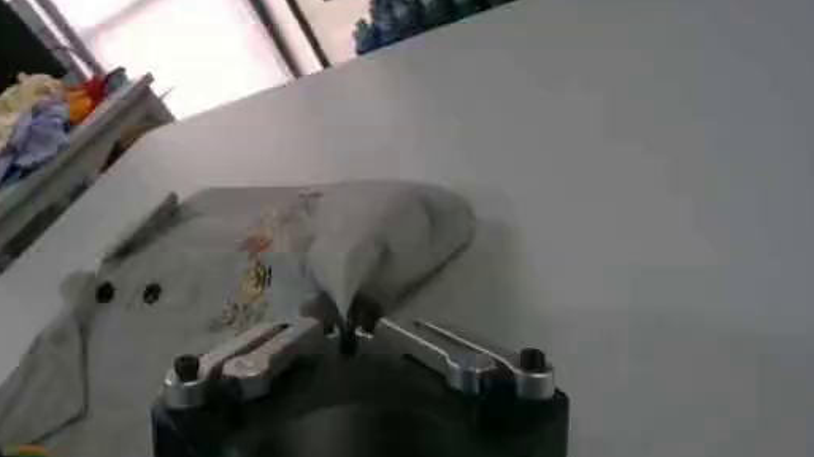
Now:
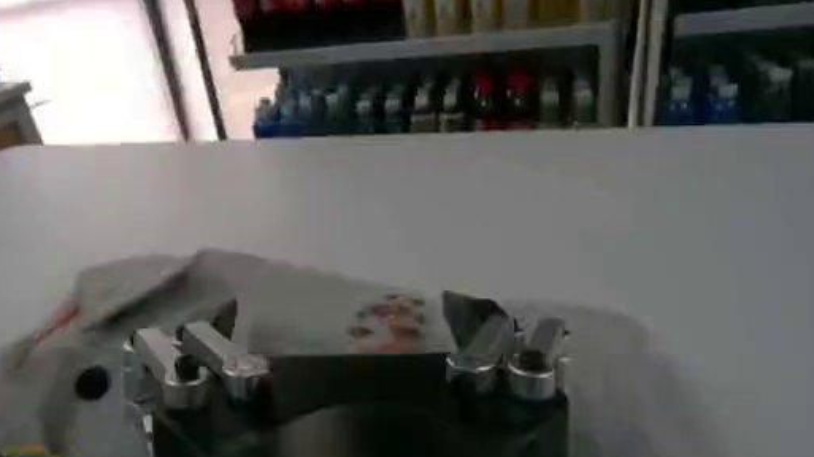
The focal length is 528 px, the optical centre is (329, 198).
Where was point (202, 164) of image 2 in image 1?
[300, 100]
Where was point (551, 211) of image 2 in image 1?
[652, 43]
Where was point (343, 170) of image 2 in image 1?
[429, 66]
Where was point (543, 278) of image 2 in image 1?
[643, 116]
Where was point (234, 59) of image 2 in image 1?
out of view
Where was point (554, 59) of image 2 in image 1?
out of view
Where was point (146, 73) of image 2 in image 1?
[249, 32]
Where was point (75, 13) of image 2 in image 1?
out of view
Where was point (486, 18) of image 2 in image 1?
out of view
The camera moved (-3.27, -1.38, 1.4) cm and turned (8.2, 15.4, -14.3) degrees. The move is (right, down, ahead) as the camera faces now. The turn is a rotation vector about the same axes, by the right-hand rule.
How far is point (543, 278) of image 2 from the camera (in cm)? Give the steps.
Same point in image 1: (643, 116)
Lens distortion: small
With the camera's turn undone = (643, 116) rotated by (-8.2, -15.4, 14.3) degrees = (475, 251)
Shift in x = 475 - 543 = -68 px
Pixels from centre = 475 - 329 = 146 px
Depth = (focal length * move right - pixels from centre * move ahead) / shift = (528 * (-3.27) - 146 * 1.4) / (-68) = (-1726.56 - 204.4) / (-68) = -1930.96 / (-68) = 28.4 cm
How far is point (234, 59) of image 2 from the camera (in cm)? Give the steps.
Same point in image 1: out of view, so can't triangulate
Depth ≈ 135.2 cm
